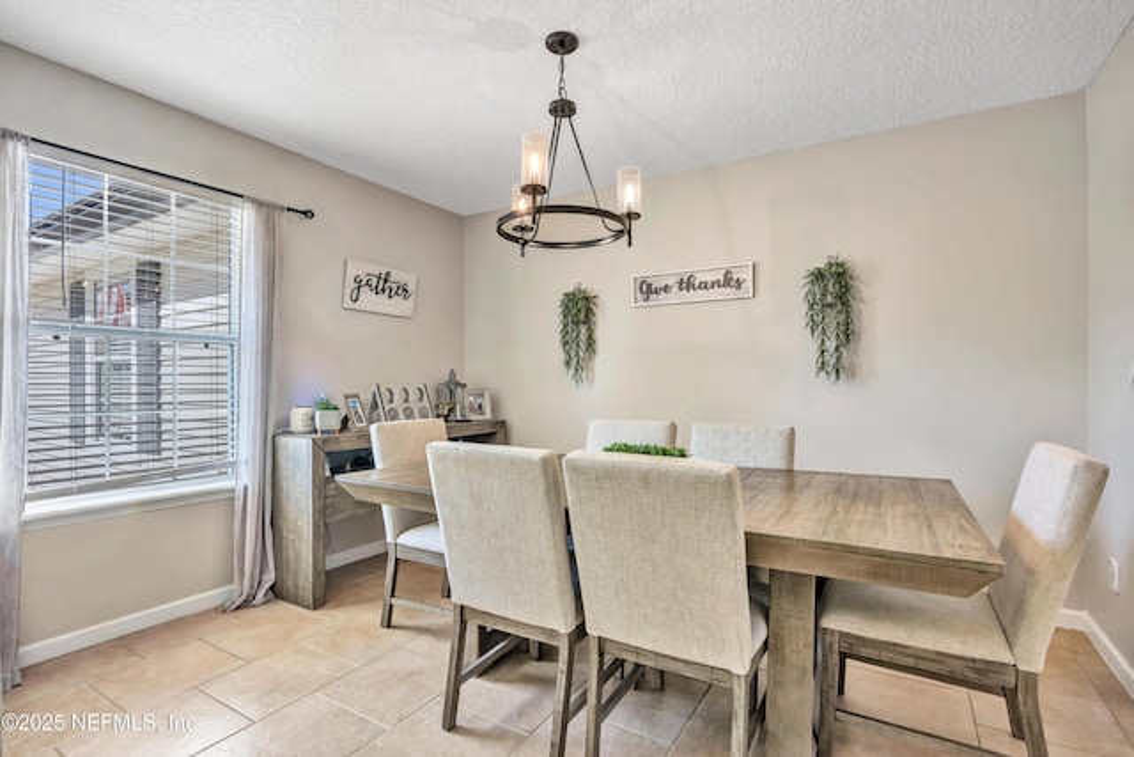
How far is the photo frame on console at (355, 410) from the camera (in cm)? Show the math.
Edges: (351, 393), (359, 427)
True span ≈ 22.6 cm
Apparent span = √((359 − 351)² + (427 − 393)²) = 35 px
Focal length ≈ 550 px
Distance = focal length × true span / apparent span = 550 × 22.6 / 35 = 355.1 cm
